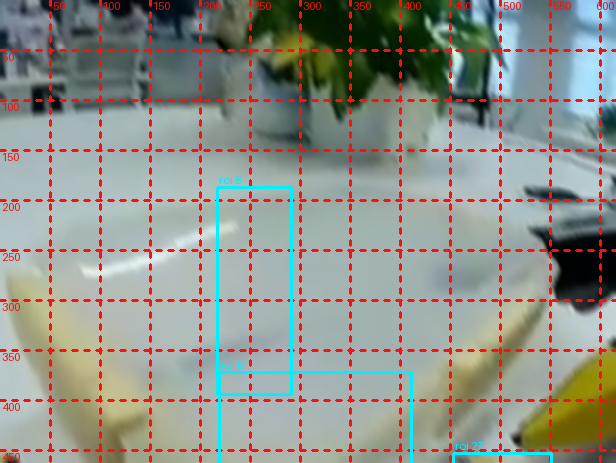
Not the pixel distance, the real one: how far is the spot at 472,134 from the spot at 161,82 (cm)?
224 centimeters

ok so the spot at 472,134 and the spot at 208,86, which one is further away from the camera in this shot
The spot at 208,86

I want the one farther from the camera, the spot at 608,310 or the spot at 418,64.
The spot at 418,64

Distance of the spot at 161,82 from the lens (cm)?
288 centimeters

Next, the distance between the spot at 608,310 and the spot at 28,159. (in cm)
62 centimeters

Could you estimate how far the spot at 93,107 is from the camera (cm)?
260 centimeters

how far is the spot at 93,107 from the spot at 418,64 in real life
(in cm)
250 centimeters

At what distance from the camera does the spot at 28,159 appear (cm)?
51 centimeters

